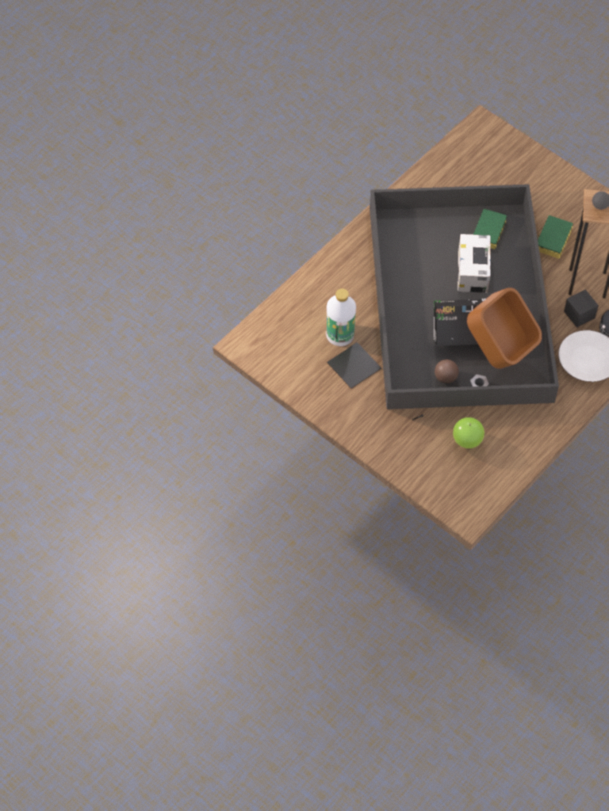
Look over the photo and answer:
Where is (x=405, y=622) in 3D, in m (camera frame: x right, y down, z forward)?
(0.263, 0.565, 4.521)

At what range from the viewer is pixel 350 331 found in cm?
415.5

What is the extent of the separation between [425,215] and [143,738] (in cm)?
149.7

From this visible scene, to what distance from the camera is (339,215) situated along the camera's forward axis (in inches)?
205.11

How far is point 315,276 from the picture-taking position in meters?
4.301

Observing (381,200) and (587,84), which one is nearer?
(381,200)

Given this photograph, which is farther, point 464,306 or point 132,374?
point 132,374

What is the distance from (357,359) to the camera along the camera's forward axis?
417.1cm

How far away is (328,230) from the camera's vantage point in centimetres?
518.0

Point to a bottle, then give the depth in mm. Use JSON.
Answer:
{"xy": [341, 318], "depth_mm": 4094}

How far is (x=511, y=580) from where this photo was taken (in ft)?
15.041

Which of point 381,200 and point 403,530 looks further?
point 403,530

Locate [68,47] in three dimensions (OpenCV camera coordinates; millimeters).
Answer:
(-755, -1149, 5555)

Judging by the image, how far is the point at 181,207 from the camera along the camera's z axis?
5.222m

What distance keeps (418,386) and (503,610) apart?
75.3 centimetres

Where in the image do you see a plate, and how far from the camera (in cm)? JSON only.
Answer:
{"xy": [586, 356], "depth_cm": 417.9}

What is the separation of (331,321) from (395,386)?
0.218m

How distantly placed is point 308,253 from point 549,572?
4.002 feet

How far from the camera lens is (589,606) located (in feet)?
14.921
